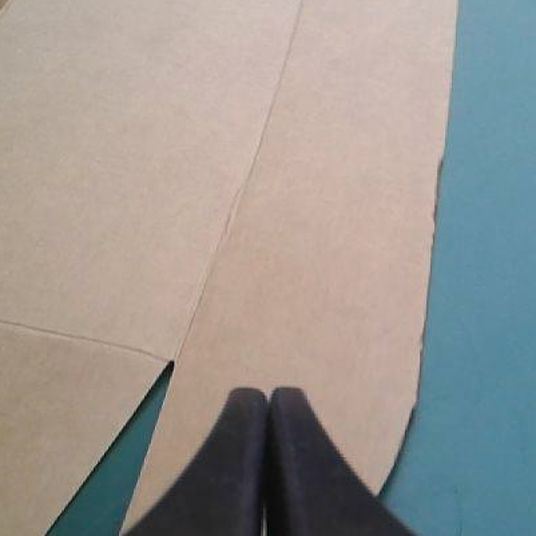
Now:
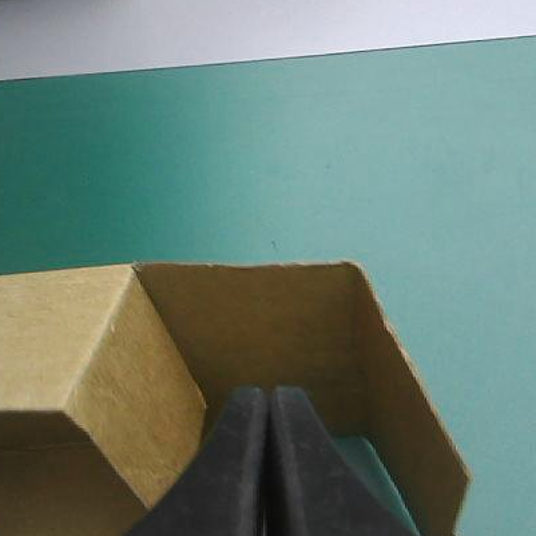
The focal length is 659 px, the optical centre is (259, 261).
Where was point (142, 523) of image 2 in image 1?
on the gripper
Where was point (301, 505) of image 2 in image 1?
on the gripper
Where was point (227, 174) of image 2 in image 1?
out of view
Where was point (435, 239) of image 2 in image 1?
out of view
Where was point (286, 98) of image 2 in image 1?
out of view
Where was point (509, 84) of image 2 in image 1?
out of view
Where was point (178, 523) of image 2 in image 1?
on the gripper
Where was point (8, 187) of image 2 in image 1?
out of view
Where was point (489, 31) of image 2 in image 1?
out of view
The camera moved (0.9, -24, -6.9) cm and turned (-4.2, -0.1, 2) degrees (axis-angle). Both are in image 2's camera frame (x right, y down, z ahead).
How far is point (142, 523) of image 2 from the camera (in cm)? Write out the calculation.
In image 1: it moves with the camera, so can't triangulate
Depth by eye ~ 7.7 cm
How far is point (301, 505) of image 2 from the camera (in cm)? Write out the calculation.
In image 1: it moves with the camera, so can't triangulate
Depth by eye ~ 8.1 cm
